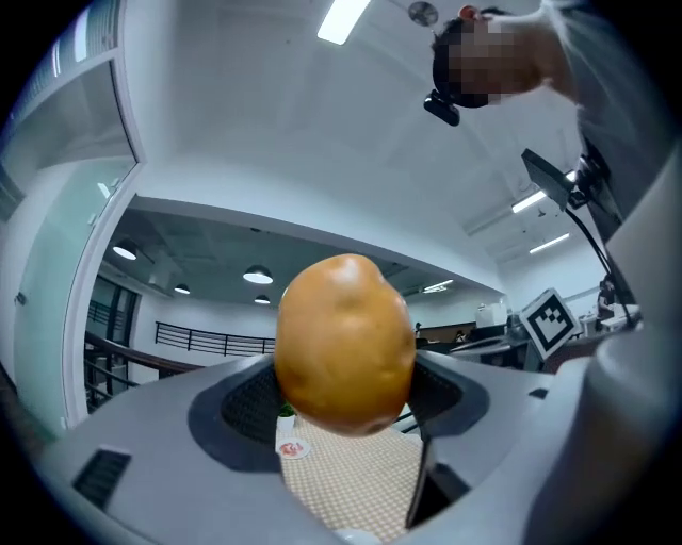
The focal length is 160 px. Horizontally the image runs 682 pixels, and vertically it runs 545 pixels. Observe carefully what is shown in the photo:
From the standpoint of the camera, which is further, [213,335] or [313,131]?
[213,335]

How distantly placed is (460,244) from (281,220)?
3448mm

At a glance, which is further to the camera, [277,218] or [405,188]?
[405,188]

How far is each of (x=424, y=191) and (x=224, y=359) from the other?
798.6cm

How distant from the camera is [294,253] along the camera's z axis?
4342 mm

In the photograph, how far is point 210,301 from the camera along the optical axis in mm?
4976

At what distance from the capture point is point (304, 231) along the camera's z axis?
140.0 centimetres

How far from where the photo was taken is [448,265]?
228.2 centimetres

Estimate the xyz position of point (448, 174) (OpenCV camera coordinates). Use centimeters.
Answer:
(188.5, -177.9, 227.8)

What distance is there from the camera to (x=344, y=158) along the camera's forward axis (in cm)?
203.1

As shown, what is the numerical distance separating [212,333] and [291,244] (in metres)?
4.589

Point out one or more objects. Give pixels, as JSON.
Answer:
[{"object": "food", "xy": [345, 344]}]

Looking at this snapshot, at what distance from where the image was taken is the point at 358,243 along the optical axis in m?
1.601

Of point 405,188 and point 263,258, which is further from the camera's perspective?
point 263,258

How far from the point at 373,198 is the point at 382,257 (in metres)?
0.801

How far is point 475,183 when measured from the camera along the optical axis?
7.537ft

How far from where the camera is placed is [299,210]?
4.543ft

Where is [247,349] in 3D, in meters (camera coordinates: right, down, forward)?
(-3.680, 2.977, 5.412)
